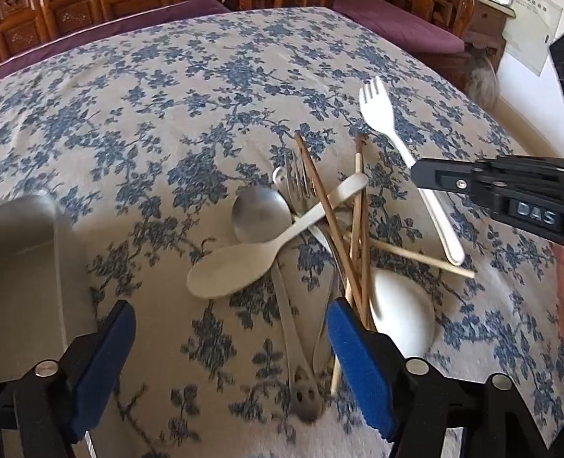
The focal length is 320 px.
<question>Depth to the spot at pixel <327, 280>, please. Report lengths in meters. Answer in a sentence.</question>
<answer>In this image, the depth of the spot at pixel <327, 280> is roughly 0.215 metres.</answer>
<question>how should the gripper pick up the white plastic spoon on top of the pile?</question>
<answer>gently, by the handle</answer>
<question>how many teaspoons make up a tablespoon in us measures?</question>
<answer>there are 3 teaspoons in one us tablespoon.</answer>
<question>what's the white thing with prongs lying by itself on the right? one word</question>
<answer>fork</answer>
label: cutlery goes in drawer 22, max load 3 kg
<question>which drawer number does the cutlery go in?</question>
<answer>drawer 22</answer>
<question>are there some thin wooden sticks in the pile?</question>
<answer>yes, there are</answer>
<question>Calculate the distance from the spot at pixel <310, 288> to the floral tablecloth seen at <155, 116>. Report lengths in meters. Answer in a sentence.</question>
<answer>In the real scene, the spot at pixel <310, 288> and the floral tablecloth seen at <155, 116> are separated by 0.242 metres, point to point.</answer>
